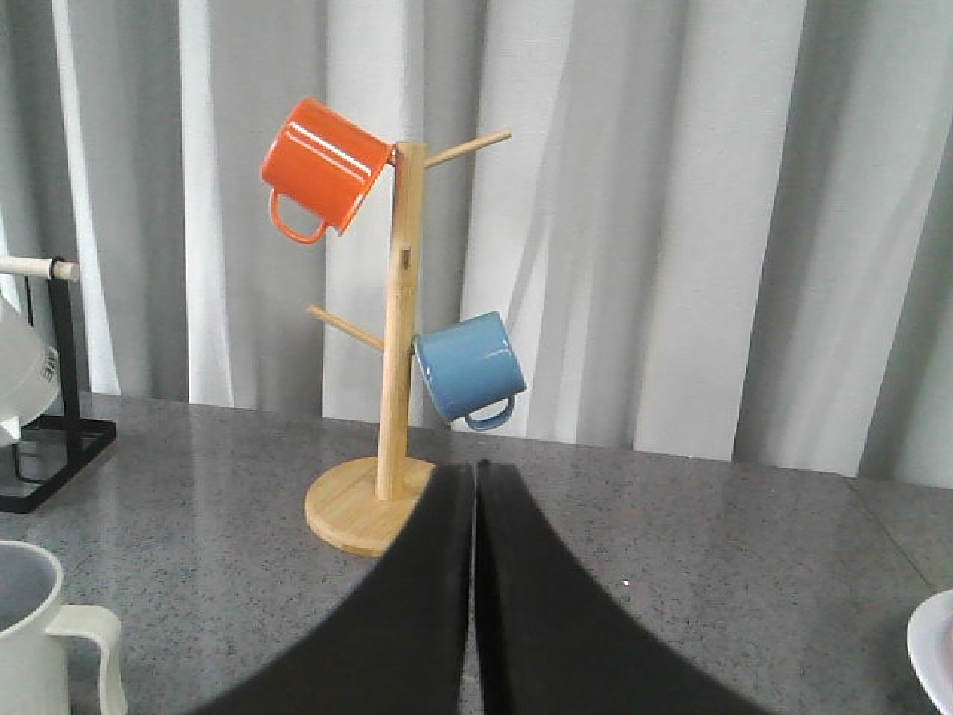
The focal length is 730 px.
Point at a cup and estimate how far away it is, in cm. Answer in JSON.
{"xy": [471, 371], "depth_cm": 53.0}
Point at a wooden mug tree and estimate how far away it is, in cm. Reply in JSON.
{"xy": [362, 499], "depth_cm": 58.6}
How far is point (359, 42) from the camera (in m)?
0.612
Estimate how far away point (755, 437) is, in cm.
72.9
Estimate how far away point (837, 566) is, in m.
0.576
